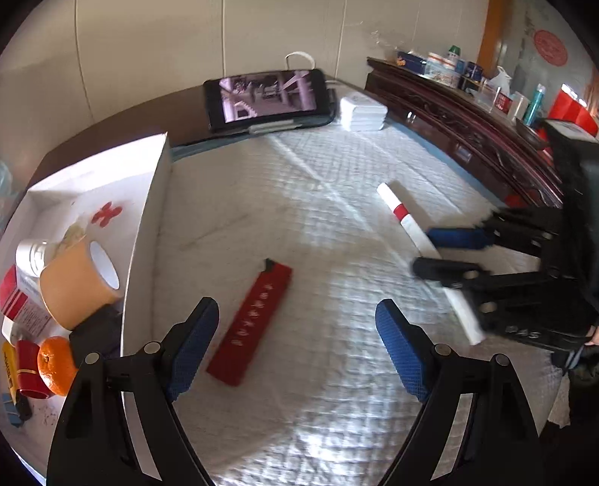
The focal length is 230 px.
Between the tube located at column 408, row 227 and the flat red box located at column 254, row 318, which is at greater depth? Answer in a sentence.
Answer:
In terms of distance to the camera, between the tube located at column 408, row 227 and the flat red box located at column 254, row 318 the larger belongs to the tube.
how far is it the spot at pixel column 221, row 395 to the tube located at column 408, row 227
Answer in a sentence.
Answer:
The spot at pixel column 221, row 395 and the tube located at column 408, row 227 are 0.183 metres apart.
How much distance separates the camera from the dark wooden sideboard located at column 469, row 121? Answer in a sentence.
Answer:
The distance from the camera to the dark wooden sideboard located at column 469, row 121 is 0.457 metres.
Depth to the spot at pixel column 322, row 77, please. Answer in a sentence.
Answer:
Along the camera's viewing axis, the spot at pixel column 322, row 77 is 0.256 metres out.
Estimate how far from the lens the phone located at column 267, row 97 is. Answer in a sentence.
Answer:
The phone located at column 267, row 97 lies at roughly 0.246 metres from the camera.
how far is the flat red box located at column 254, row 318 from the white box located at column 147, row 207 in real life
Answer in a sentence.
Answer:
The direct distance between the white box located at column 147, row 207 and the flat red box located at column 254, row 318 works out to 0.102 metres.
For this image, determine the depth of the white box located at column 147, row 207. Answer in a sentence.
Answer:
Along the camera's viewing axis, the white box located at column 147, row 207 is 0.133 metres out.
